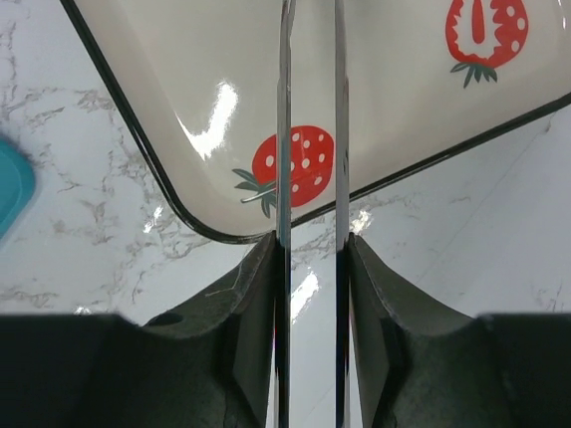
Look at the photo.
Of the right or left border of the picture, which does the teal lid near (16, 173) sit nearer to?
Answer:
left
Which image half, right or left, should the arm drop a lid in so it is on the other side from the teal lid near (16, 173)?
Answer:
right
